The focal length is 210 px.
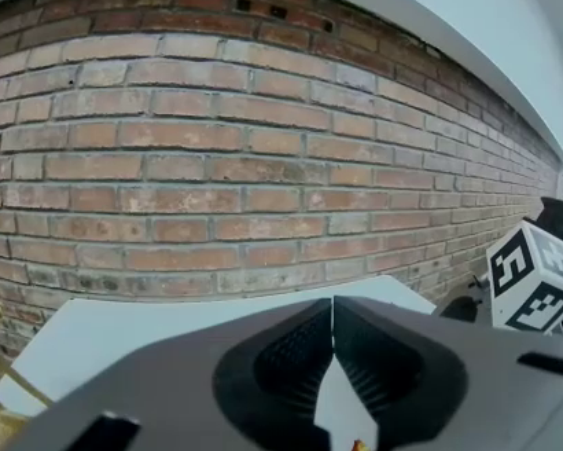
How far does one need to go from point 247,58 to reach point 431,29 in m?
0.469

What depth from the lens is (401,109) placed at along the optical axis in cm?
43.2

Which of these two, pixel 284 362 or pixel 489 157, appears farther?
pixel 489 157

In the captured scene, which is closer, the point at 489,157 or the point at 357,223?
the point at 357,223

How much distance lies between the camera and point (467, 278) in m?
0.706

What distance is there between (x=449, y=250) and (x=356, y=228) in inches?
18.06

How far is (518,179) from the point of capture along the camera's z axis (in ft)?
2.250

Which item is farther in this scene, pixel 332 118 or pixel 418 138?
pixel 418 138

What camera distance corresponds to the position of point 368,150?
44.4cm

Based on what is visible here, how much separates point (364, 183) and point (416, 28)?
443mm

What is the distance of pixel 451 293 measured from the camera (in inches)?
8.61

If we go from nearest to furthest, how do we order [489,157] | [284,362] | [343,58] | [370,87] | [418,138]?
[284,362] → [343,58] → [370,87] → [418,138] → [489,157]

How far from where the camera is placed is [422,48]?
0.387m

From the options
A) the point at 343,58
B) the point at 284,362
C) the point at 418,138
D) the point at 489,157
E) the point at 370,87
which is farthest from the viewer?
the point at 489,157

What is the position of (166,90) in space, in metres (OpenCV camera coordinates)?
(-0.227, -0.240, 0.331)

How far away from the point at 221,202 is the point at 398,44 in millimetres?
614

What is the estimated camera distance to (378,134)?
437mm

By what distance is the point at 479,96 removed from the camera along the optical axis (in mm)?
478

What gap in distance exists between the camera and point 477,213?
2.030ft

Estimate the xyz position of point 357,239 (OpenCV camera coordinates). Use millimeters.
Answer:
(189, 40, 500)

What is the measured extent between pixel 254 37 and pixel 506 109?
116.8cm

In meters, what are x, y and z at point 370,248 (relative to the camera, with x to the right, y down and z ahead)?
(0.230, 0.065, 0.517)

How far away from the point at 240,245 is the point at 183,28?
0.455m
